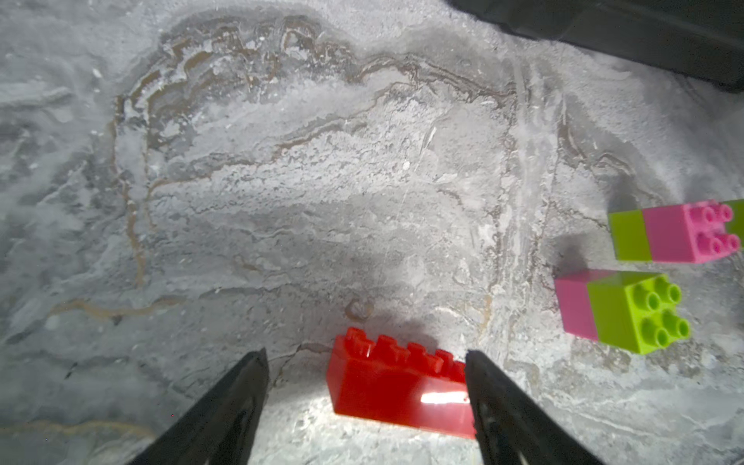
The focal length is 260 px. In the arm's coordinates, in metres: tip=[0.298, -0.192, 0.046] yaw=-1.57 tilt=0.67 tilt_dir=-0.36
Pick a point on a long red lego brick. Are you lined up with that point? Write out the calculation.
Long red lego brick: at (397, 386)
Spot straight below the gripper: (363, 362)
Offset right in the picture ≈ 0.014 m
Offset up in the picture ≈ -0.010 m
Picture right, in the arm's axes = (cos(yaw), sin(yaw)) = (cos(-1.57), sin(-1.57)) = (0.001, -1.000)
Picture up, in the arm's axes = (-sin(yaw), cos(yaw)) = (1.000, 0.001)
Move = offset right · picture right + offset up · picture up = 0.014 · (0.001, -1.000) + (-0.010) · (1.000, 0.001) = (-0.010, -0.014) m
Target = tip + move = (0.298, -0.192) + (-0.010, -0.014) = (0.288, -0.206) m
Length of the move = √((-0.010)² + (-0.014)²) = 0.017 m
Lined up (within 0.02 m)? 0.017 < 0.02, so yes
